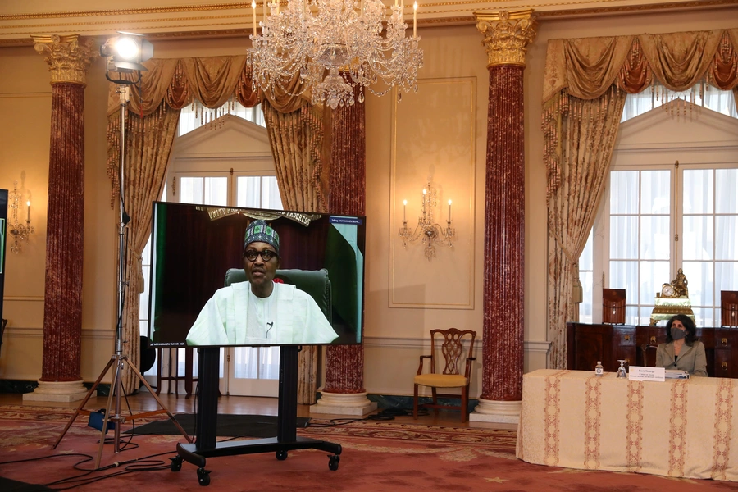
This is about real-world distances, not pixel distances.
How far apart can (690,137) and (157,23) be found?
637cm

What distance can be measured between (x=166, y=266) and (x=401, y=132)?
4.33m

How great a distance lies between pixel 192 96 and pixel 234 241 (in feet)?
14.3

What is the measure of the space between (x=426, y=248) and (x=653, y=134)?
2826mm

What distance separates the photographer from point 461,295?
934 cm

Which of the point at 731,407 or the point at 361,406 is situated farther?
the point at 361,406

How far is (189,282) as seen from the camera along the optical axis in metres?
6.00

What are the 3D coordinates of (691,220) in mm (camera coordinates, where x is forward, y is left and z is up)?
(9023, -3554, 275)

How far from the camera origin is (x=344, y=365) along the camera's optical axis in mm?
9039

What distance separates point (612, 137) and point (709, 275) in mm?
1836

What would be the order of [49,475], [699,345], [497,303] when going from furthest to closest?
1. [497,303]
2. [699,345]
3. [49,475]

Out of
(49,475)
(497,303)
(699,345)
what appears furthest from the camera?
(497,303)

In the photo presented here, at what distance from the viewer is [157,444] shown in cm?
711

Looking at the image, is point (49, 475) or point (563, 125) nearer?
point (49, 475)

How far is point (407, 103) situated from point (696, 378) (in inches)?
185

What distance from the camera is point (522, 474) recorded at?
6.04 m

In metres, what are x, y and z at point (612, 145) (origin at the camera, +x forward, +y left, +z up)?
(8.98, -2.66, 1.10)

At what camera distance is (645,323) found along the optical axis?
9.02 m

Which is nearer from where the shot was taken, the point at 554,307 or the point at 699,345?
the point at 699,345

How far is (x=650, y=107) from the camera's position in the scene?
30.0ft

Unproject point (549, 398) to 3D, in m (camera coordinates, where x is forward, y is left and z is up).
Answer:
(6.36, -1.40, -1.19)

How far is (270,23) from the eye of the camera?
642cm

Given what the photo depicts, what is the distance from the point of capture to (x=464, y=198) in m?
9.37
